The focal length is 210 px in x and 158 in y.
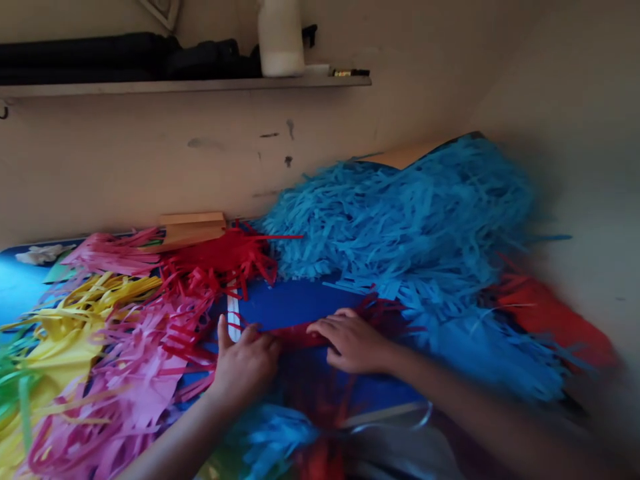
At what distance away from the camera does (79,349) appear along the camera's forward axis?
30.5cm

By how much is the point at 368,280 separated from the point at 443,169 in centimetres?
30.7

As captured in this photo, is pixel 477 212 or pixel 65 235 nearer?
pixel 477 212

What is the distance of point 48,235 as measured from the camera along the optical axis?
0.478m

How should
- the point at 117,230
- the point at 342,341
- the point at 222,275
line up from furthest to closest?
the point at 117,230 > the point at 222,275 > the point at 342,341

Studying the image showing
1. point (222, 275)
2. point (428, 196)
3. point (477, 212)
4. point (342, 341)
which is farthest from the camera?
point (222, 275)

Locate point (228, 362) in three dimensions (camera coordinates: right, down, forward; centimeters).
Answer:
(-12.7, 22.8, 27.7)

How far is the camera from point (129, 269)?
43.5 cm

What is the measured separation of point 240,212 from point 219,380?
501 mm

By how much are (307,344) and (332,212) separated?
0.342 metres

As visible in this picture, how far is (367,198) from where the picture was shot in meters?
0.443

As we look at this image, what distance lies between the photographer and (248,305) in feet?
1.398

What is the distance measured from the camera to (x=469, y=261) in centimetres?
43.6

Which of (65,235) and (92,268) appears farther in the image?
(65,235)

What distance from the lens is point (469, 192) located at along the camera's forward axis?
0.385 meters

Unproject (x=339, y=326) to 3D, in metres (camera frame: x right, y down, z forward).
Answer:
(0.029, 0.182, 0.341)

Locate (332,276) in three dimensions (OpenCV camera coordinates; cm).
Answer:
(2.5, 11.3, 49.6)

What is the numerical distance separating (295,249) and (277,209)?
0.135 metres

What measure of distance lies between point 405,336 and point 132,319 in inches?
19.74

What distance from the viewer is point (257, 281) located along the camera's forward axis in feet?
1.523

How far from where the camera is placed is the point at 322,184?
46.0 centimetres

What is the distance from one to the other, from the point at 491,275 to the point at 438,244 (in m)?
0.122
